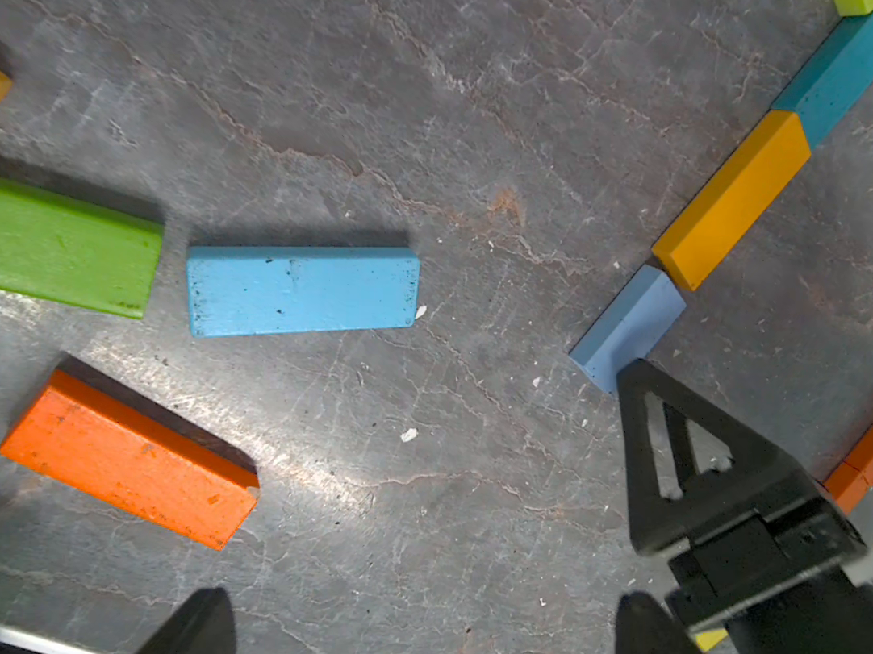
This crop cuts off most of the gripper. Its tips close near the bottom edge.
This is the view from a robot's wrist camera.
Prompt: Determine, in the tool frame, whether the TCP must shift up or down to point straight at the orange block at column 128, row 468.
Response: down

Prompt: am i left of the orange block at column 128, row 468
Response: No.

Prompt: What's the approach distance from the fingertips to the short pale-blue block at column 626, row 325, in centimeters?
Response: 18

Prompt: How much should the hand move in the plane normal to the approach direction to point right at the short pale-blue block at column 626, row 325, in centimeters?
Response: right by 10, down by 4

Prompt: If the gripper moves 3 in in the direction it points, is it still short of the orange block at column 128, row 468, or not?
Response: Yes.

